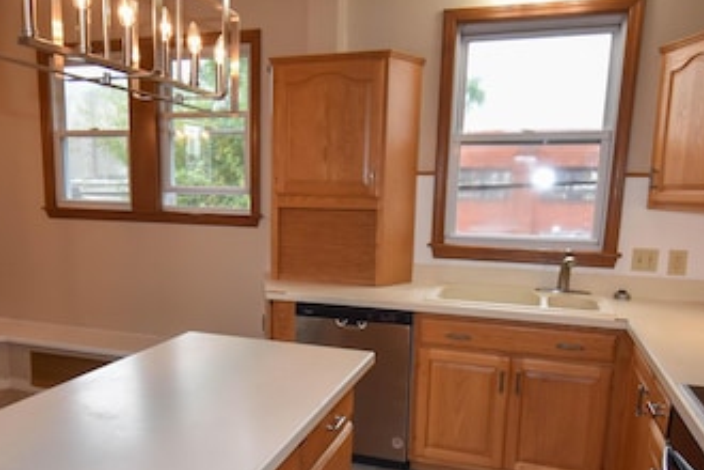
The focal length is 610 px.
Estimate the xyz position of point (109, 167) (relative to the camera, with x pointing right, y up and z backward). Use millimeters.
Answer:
(-1726, 464, -4257)

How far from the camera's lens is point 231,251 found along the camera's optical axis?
3.95 m

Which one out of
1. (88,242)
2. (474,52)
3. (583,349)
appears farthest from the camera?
(88,242)

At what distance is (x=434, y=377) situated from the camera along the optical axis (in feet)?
9.81

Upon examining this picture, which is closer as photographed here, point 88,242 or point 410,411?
point 410,411

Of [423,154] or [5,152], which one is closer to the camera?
[423,154]

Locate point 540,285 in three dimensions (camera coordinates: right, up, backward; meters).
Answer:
(1.01, -0.29, -3.37)

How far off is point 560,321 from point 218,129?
2407 millimetres

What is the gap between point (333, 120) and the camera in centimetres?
321

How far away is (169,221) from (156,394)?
2627 mm

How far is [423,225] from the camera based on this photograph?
355cm

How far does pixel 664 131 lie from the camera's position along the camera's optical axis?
3.01 m

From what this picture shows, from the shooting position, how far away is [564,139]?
3385 millimetres

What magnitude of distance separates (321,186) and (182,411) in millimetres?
1935

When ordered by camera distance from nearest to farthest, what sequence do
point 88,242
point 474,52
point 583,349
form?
1. point 583,349
2. point 474,52
3. point 88,242

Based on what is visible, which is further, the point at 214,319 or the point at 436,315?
the point at 214,319

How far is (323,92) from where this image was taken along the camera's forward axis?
10.5ft

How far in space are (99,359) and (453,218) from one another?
2.49m

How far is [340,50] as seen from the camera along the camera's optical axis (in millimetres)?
3509

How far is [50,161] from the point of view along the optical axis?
429 cm

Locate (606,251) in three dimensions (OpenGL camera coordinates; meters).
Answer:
(1.31, -0.10, -3.30)

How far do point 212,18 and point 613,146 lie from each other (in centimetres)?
246

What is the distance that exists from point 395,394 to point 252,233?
4.79ft
